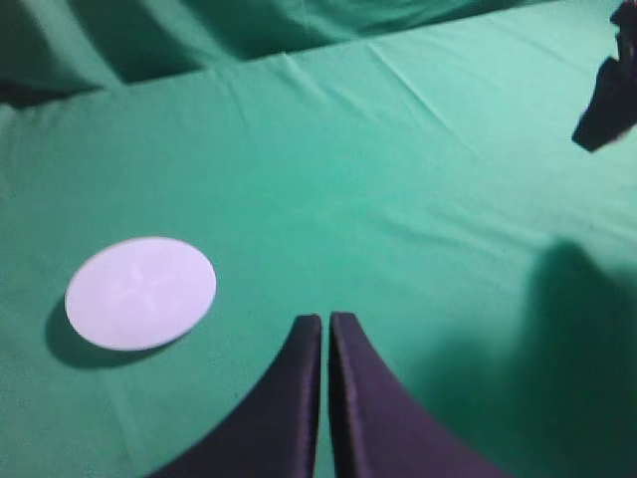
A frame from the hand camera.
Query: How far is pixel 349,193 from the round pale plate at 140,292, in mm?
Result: 222
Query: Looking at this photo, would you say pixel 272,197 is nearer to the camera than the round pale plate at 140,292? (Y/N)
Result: N.
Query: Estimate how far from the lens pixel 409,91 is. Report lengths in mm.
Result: 651
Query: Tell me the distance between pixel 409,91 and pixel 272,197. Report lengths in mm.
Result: 267
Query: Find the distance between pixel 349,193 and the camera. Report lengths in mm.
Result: 505
